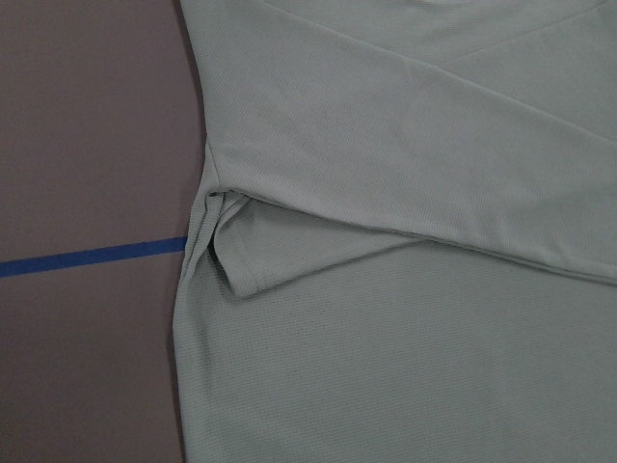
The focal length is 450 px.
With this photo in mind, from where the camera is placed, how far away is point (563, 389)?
321mm

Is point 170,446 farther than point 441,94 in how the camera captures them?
No

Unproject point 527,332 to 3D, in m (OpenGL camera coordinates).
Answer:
(0.161, -0.072, -0.330)

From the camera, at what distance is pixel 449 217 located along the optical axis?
13.68 inches

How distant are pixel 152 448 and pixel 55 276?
12.5 centimetres

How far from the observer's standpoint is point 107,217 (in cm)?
30.7

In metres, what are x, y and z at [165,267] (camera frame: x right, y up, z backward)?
(-0.097, -0.023, -0.303)

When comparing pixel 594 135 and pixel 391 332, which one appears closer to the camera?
pixel 391 332

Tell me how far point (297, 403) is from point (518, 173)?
0.255m

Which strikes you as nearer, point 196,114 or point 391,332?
point 391,332

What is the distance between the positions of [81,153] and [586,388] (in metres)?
0.400

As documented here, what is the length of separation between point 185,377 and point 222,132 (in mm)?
177

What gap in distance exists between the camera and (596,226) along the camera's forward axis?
14.49 inches

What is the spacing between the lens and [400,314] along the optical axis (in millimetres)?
319

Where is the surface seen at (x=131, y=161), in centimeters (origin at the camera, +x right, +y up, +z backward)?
(-12.7, 5.2, -32.2)

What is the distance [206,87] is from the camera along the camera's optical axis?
0.351 meters

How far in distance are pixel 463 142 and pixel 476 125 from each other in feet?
0.072

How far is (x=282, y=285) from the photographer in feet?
1.022

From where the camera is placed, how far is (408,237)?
13.24 inches

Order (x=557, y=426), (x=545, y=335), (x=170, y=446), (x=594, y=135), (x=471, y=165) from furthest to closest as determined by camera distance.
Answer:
(x=594, y=135) → (x=471, y=165) → (x=545, y=335) → (x=557, y=426) → (x=170, y=446)

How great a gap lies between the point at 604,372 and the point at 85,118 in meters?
0.425

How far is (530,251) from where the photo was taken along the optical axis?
0.351 meters

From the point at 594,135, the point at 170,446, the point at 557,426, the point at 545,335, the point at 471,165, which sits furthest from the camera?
the point at 594,135
